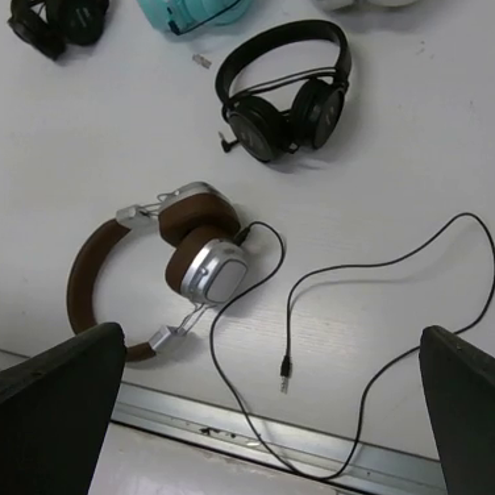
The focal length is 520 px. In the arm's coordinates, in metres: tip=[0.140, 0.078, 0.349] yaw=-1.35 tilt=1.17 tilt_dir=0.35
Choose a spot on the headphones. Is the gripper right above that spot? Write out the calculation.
Headphones: at (267, 132)
Spot straight below the gripper: (399, 391)
Offset right in the picture ~ -0.107 m
Offset up in the picture ~ 0.245 m
Picture right, in the arm's axes = (cos(yaw), sin(yaw)) = (cos(-1.35), sin(-1.35)) = (0.219, -0.976)
Picture up, in the arm's axes = (-sin(yaw), cos(yaw)) = (0.976, 0.219)
Move = offset right * picture right + offset up * picture up = -0.107 * (0.219, -0.976) + 0.245 * (0.976, 0.219) = (0.216, 0.158) m
New position = tip + move = (0.140, 0.078) + (0.216, 0.158) = (0.356, 0.236) m
Length of the move = sqrt(0.216**2 + 0.158**2) = 0.268 m
Lined up (within 0.02 m)? 0.268 >= 0.02, so no
